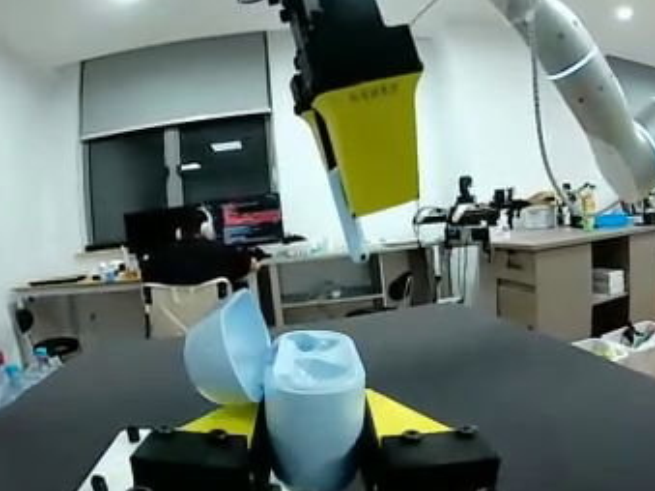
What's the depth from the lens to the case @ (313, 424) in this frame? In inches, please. 3.2
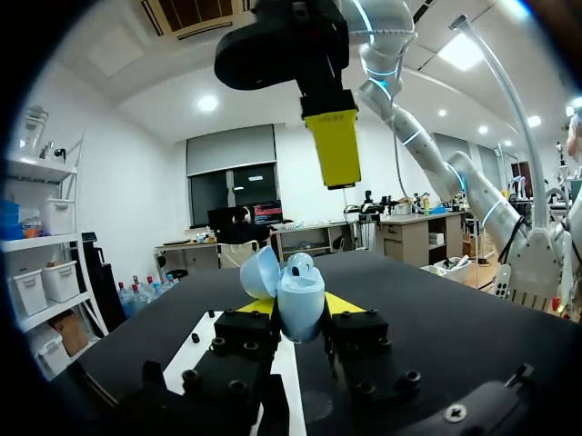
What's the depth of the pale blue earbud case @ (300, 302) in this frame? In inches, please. 3.1
